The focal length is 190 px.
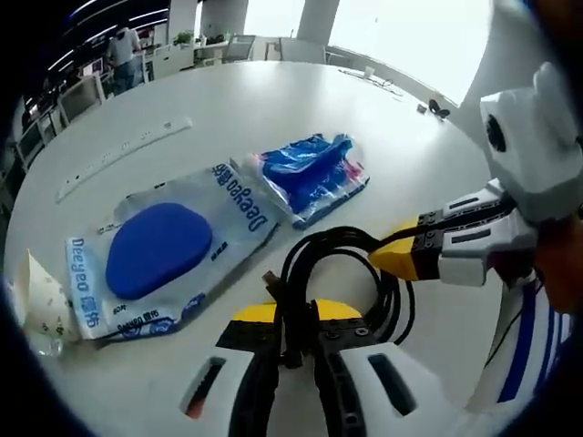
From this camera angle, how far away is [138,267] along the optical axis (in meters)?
0.110

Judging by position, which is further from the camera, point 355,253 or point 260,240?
point 355,253

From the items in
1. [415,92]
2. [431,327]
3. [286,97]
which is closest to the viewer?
[431,327]

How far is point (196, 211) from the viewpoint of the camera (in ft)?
0.501

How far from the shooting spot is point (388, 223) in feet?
0.660

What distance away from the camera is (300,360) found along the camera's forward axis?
3.85 inches

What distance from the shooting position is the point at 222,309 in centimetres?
12.2

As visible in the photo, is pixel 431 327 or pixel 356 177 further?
pixel 356 177

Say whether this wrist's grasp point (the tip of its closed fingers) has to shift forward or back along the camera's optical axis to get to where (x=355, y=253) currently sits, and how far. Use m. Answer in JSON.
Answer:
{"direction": "forward", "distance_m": 0.046}

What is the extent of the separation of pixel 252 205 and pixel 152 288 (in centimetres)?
10.8

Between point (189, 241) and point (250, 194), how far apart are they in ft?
0.208

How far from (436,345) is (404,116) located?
64.9cm

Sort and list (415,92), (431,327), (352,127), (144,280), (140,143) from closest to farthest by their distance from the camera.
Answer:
(144,280) < (431,327) < (140,143) < (352,127) < (415,92)

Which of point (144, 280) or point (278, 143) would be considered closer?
point (144, 280)

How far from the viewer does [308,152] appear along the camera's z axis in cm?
23.6

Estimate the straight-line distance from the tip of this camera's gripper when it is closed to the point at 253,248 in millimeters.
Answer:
42

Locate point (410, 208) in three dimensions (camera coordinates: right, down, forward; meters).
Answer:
(0.153, -0.012, 0.227)

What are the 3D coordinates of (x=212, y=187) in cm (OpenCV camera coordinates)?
(-8.0, -2.8, 17.0)

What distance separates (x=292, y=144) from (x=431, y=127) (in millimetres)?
662

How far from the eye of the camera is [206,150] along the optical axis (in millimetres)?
221

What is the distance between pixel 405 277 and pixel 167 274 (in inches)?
6.89

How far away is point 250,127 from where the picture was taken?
270 mm

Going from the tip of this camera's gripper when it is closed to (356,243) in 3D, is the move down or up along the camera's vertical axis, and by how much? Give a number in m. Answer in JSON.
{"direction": "up", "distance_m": 0.029}

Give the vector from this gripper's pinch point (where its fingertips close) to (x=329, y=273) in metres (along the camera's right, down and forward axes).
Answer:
(0.030, -0.003, 0.031)

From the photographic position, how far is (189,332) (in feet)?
0.342

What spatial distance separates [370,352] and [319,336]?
23 mm

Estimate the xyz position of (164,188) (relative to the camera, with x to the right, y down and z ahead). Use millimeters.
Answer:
(-131, -28, 156)
